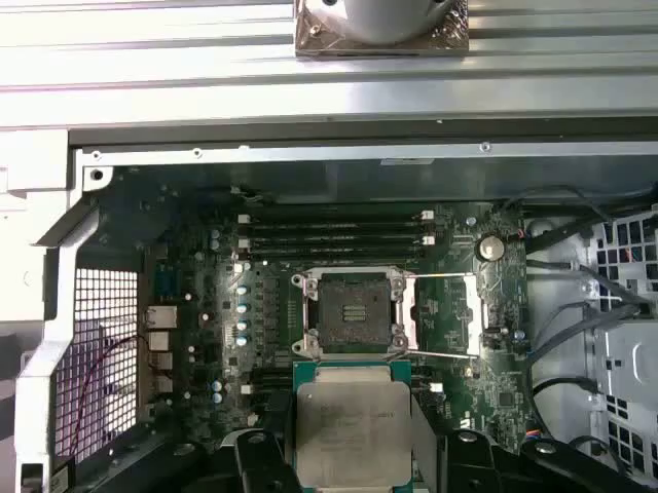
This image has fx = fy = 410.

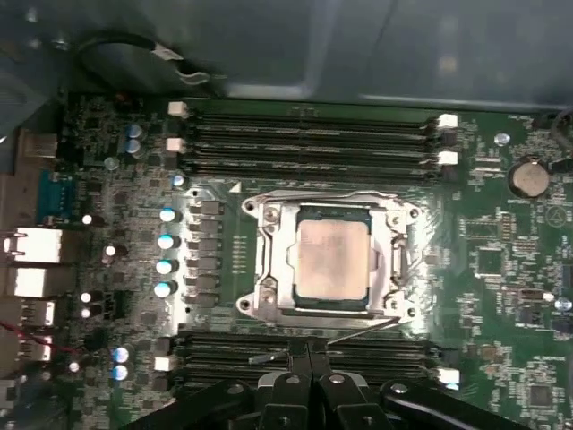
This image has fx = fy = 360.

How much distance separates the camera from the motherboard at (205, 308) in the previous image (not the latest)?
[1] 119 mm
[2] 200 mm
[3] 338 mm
[3]
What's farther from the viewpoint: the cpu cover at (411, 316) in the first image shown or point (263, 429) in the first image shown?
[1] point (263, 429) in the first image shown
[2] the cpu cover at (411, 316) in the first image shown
[2]
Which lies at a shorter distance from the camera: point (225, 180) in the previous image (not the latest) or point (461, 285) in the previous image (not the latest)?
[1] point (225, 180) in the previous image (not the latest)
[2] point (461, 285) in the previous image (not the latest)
[1]
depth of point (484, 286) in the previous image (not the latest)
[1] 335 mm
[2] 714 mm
[1]
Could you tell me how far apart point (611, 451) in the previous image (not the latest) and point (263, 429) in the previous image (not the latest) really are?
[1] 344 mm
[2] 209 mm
[1]
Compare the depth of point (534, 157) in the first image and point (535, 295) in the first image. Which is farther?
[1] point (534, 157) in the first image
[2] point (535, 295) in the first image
[2]
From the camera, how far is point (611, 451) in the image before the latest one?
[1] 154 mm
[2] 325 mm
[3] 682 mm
[2]
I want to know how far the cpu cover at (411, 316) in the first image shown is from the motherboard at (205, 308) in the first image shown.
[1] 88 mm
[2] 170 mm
[2]
